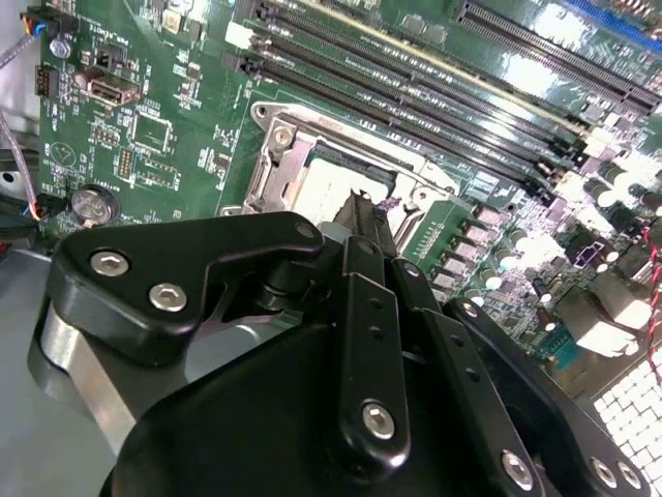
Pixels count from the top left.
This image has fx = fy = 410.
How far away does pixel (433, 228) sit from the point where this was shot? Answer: About 8.1 inches
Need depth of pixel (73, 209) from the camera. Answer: About 8.2 inches
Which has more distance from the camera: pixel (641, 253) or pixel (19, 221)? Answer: Pixel (19, 221)
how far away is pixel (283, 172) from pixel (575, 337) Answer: About 6.6 inches
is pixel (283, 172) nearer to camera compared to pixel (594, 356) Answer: Yep
